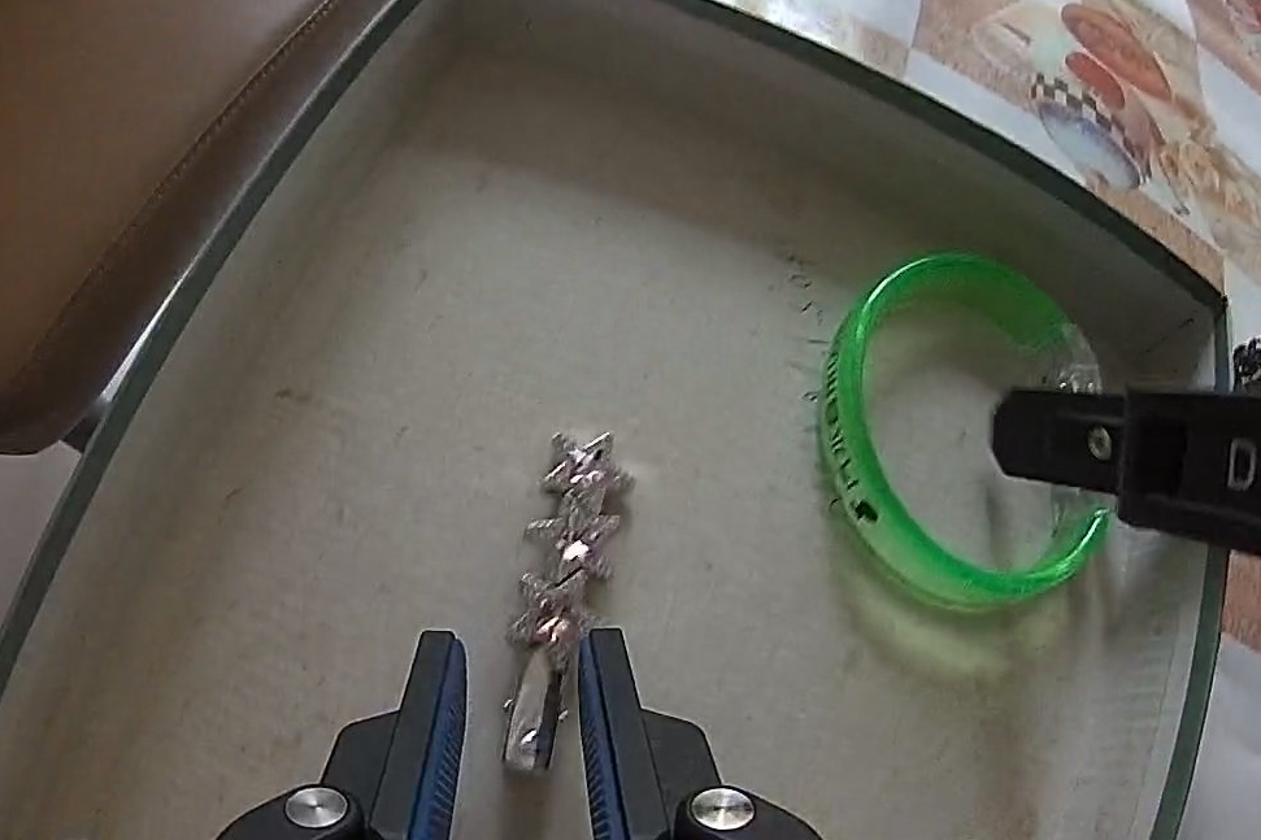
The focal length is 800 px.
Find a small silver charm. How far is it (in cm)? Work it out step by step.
Position in the image: (583, 479)
Endpoints: (516, 770), (594, 439)
Apparent size = √((594 - 516)² + (770 - 439)²) = 340 px
Actual size ≈ 6.3 cm
Depth = focal length · actual size / apparent size = 800 · 6.3 / 340 = 14.8 cm
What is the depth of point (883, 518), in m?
0.141
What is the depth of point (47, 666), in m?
0.118
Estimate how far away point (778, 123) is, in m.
0.169
